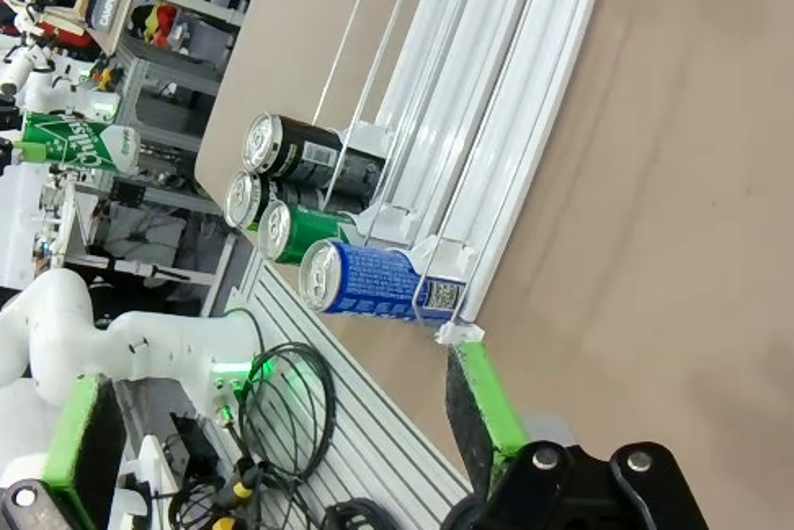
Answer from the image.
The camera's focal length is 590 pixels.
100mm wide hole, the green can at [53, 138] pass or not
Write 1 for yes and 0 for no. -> 1
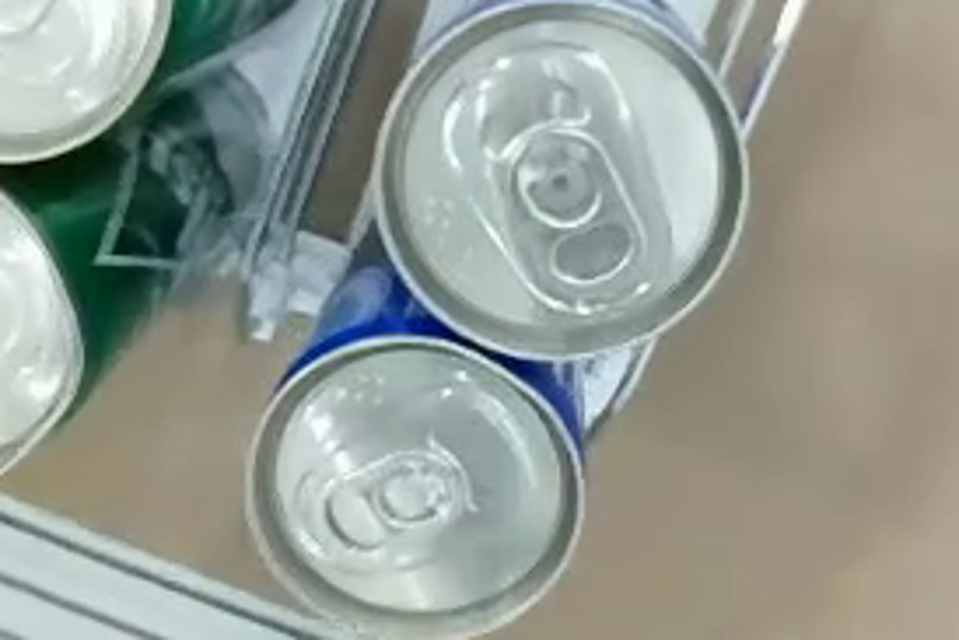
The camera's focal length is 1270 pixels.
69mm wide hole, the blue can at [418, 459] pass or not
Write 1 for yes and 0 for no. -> 1
